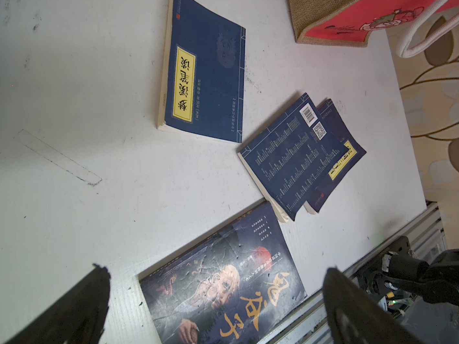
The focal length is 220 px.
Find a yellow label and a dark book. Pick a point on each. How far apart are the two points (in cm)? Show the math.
Yellow label: at (186, 58), depth ≈ 30.1 cm
Dark book: at (218, 297), depth ≈ 28.5 cm
Difference in the image plane ≈ 30.3 cm
Depth difference = 30.1 − 28.5 = 1.6 cm
Straight-line distance = √(difference in the image plane² + depth difference²) = √(30.3² + 1.6²) = 30.3 cm
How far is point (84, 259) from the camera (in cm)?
23.7
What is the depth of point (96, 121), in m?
0.26
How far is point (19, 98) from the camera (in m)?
0.23
